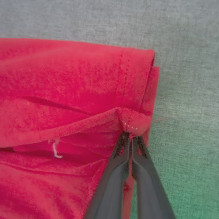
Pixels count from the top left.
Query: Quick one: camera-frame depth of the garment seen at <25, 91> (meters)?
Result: 0.107
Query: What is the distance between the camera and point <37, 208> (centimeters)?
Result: 10.2
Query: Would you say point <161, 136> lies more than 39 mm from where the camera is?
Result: Yes.
